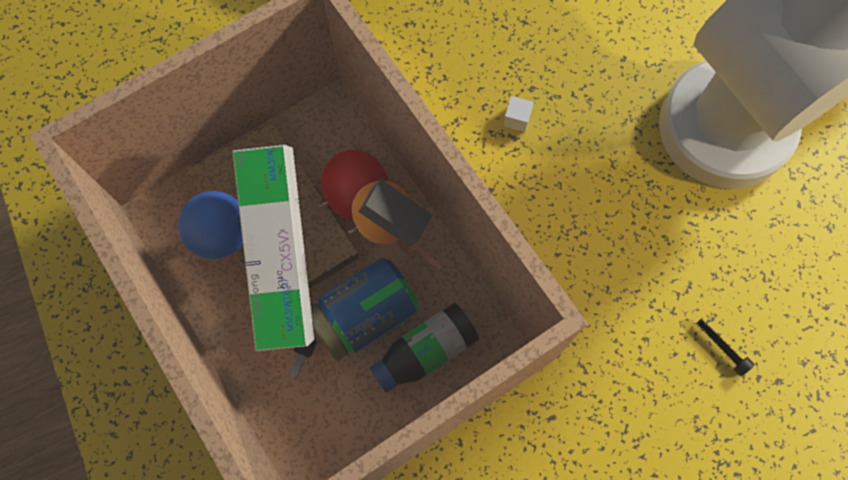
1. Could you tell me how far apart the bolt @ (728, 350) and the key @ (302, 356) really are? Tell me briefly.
Measured point to point, the bolt @ (728, 350) and the key @ (302, 356) are 16.6 in apart.
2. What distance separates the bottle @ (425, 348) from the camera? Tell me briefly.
The z-distance from the camera to the bottle @ (425, 348) is 29.8 in.
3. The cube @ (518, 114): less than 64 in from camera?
yep
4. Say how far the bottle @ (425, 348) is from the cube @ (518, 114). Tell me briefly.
Between the bottle @ (425, 348) and the cube @ (518, 114), the distance is 10.8 in.
